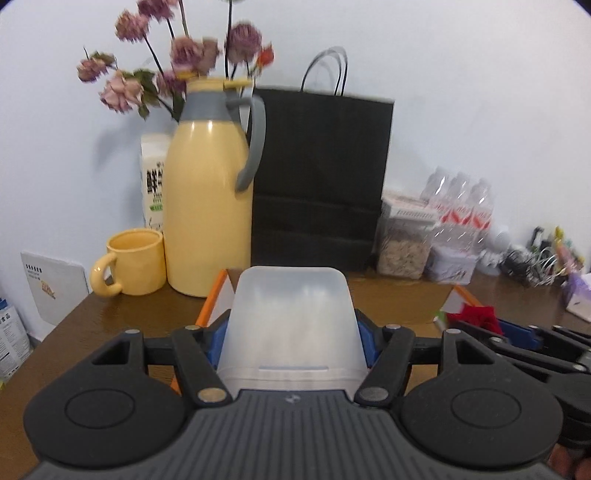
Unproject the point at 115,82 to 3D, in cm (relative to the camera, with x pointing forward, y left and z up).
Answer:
(30.4, 27.6, 25.4)

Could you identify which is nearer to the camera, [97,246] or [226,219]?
[226,219]

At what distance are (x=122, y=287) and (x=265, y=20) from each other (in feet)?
1.965

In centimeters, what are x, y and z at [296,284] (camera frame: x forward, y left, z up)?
(13.8, -0.1, -1.9)

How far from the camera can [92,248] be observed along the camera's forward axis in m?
0.669

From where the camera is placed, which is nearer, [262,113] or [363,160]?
[262,113]

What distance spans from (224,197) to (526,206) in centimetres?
78.4

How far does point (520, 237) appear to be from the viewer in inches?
23.75

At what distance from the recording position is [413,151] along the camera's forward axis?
21.60 inches

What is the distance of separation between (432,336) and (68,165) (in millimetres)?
961

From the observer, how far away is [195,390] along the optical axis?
6.1 centimetres

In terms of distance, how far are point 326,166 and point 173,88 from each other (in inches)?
11.43

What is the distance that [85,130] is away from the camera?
1.785ft

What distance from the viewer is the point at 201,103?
31.9 cm

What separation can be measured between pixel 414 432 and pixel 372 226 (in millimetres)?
472

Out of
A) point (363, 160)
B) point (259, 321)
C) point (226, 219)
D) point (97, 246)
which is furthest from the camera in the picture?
point (97, 246)

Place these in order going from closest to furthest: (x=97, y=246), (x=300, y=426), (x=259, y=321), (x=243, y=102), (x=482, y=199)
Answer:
(x=300, y=426), (x=259, y=321), (x=243, y=102), (x=482, y=199), (x=97, y=246)

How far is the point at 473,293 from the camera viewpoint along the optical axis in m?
0.473

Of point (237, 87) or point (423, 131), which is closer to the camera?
point (237, 87)

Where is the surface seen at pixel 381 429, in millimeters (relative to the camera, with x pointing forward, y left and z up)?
(47, -19, -39)

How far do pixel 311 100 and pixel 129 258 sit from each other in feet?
1.281

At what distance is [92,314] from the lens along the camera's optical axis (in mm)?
308

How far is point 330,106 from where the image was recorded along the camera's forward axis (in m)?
0.432
